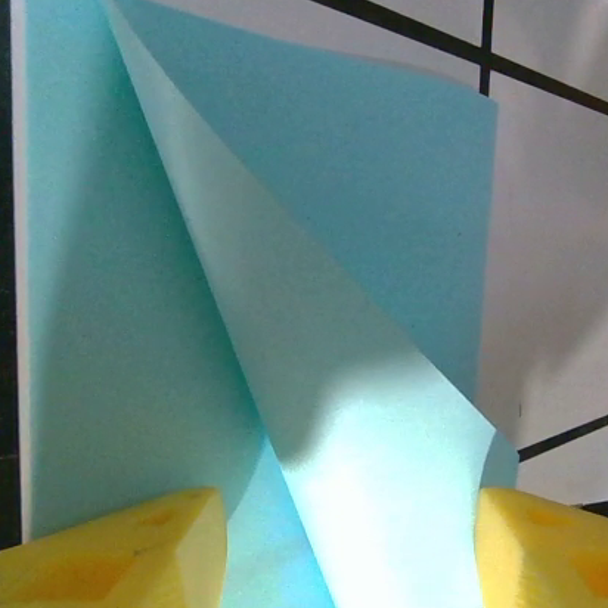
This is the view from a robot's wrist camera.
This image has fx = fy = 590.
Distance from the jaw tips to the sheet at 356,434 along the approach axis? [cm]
Roughly 0.6 centimetres ahead of the tips.
